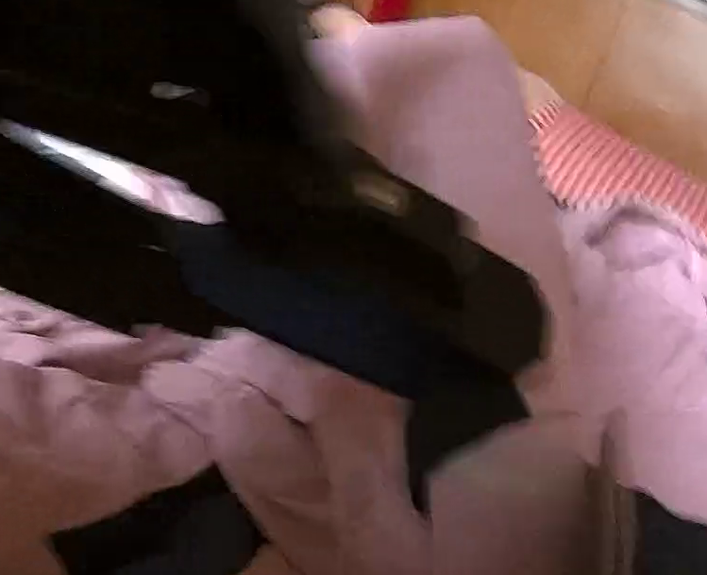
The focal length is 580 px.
Q1. Depth order question: does the point at [401, 6] come after the point at [408, 286] going away from the camera?
A1. Yes

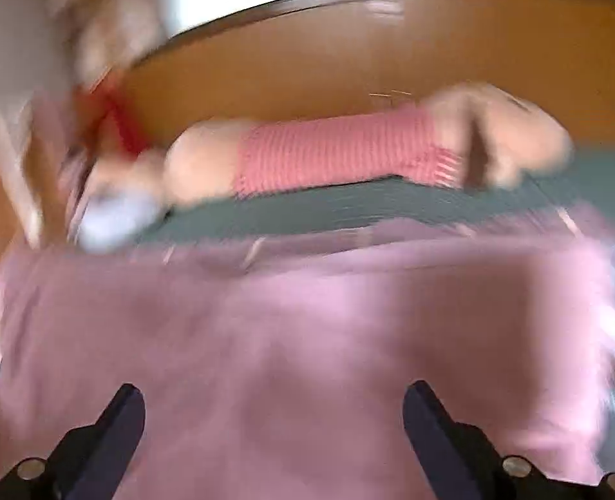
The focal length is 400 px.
Q2. Depth order question: does the point at [288, 114] come after the point at [310, 182] going away from the camera?
A2. Yes

